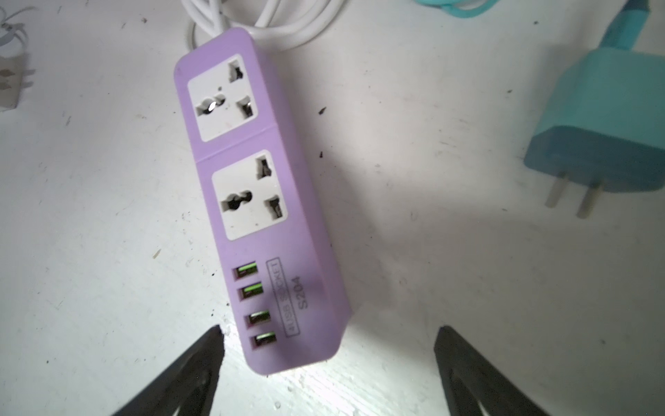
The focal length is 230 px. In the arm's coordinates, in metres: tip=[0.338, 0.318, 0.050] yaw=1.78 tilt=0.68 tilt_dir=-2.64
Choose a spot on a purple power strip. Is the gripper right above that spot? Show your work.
Purple power strip: at (287, 295)
Going straight down, the gripper lands at: (334, 334)
Offset right in the picture ≈ -0.021 m
Offset up in the picture ≈ 0.015 m
Picture right, in the arm's axes = (cos(yaw), sin(yaw)) = (cos(1.78), sin(1.78)) = (-0.208, 0.978)
Picture up, in the arm's axes = (-sin(yaw), cos(yaw)) = (-0.978, -0.208)
Move = offset right × picture right + offset up × picture up = -0.021 × (-0.208, 0.978) + 0.015 × (-0.978, -0.208) = (-0.010, -0.024) m
New position = tip + move = (0.338, 0.318) + (-0.010, -0.024) = (0.328, 0.294) m
Length of the move = √((-0.010)² + (-0.024)²) = 0.026 m
Lined up (within 0.02 m)? 0.026 ≥ 0.02, so no
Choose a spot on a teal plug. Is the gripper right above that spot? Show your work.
Teal plug: at (596, 145)
Going straight down, the gripper lands at: (334, 334)
Offset right in the picture ≈ 0.107 m
Offset up in the picture ≈ 0.072 m
Picture right, in the arm's axes = (cos(yaw), sin(yaw)) = (cos(1.78), sin(1.78)) = (-0.208, 0.978)
Picture up, in the arm's axes = (-sin(yaw), cos(yaw)) = (-0.978, -0.208)
Move = offset right × picture right + offset up × picture up = 0.107 × (-0.208, 0.978) + 0.072 × (-0.978, -0.208) = (-0.093, 0.090) m
New position = tip + move = (0.338, 0.318) + (-0.093, 0.090) = (0.245, 0.408) m
Length of the move = √((-0.093)² + 0.090²) = 0.129 m
Lined up (within 0.02 m)? 0.129 ≥ 0.02, so no
